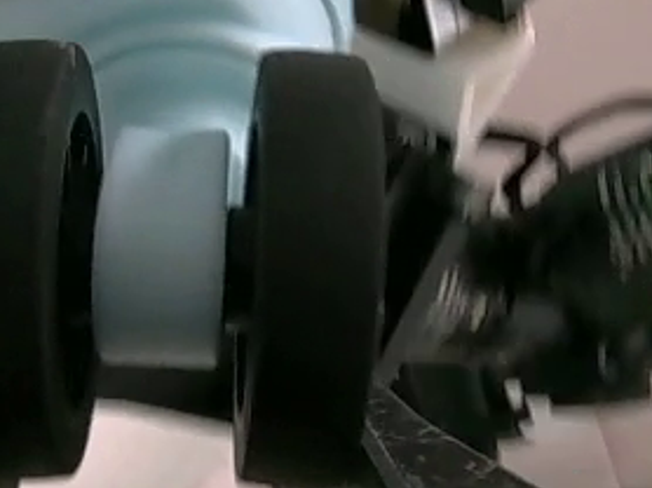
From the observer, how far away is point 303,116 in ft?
0.338

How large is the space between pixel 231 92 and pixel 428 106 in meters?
0.113

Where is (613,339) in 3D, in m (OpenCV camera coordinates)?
(0.095, 0.032, 0.323)

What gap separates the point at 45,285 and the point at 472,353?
9.56 inches

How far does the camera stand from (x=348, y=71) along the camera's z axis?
0.348ft

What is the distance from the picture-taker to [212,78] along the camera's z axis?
0.576ft

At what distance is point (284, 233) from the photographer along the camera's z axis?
10.1cm

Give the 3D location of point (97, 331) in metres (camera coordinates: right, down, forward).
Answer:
(-0.030, 0.011, 0.116)

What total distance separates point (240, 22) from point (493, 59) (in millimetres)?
122

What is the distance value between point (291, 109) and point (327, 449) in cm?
3.8

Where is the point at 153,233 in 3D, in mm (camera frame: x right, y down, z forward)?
(-22, -1, 114)

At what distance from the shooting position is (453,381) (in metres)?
0.593

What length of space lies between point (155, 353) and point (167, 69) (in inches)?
2.92

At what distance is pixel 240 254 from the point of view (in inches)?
4.44

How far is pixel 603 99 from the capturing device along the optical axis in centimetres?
87.6

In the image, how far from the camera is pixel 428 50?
0.275 metres

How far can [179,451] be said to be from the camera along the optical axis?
1.528ft
